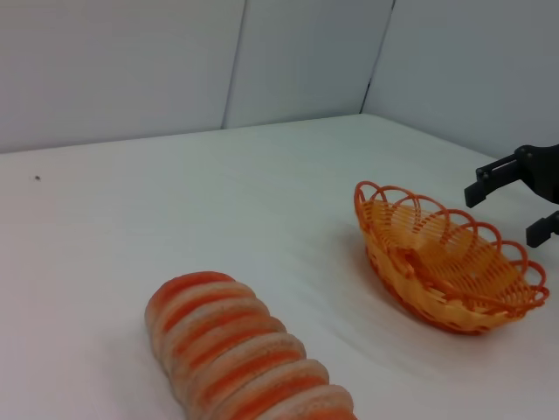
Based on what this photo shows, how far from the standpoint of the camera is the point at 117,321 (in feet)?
0.97

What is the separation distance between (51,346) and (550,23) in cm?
77.6

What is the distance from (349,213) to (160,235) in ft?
0.65

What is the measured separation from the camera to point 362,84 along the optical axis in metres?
0.91

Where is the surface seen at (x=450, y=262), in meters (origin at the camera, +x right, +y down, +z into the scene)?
(0.145, 0.041, 0.440)

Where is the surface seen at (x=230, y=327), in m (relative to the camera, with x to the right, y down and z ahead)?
(-0.020, 0.053, 0.246)

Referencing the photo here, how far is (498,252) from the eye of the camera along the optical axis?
0.42 metres

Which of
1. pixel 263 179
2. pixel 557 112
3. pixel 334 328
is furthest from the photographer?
pixel 557 112

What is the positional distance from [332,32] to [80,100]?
410 millimetres

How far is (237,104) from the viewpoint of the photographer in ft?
2.20

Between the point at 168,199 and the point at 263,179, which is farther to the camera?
the point at 263,179

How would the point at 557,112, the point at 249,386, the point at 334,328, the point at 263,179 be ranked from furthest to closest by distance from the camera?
the point at 557,112 → the point at 263,179 → the point at 334,328 → the point at 249,386

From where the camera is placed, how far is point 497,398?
0.31 meters

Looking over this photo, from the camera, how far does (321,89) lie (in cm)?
81.5

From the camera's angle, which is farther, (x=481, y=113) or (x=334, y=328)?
(x=481, y=113)

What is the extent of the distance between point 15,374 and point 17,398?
0.01m

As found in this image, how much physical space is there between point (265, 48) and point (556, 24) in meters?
0.42

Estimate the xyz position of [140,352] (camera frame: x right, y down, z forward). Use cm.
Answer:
(-6.9, 7.2, 27.7)

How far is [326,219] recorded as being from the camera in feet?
1.60

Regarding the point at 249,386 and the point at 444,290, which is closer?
the point at 249,386

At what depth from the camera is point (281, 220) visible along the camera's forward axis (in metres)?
0.46

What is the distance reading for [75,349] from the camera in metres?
0.27

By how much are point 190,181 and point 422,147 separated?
1.459 feet
